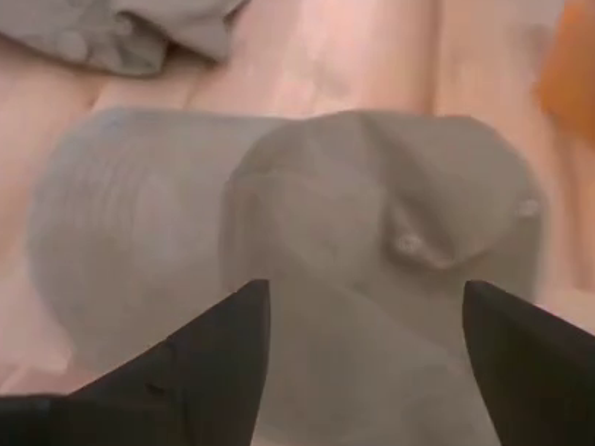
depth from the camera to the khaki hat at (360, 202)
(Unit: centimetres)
18.7 cm
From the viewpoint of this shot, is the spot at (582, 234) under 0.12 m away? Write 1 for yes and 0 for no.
0
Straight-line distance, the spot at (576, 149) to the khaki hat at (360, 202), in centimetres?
15.6 cm
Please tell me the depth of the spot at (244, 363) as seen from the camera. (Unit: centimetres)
8.2 cm
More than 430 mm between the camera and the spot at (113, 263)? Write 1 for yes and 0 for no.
0
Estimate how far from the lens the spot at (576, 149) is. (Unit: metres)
0.259 m
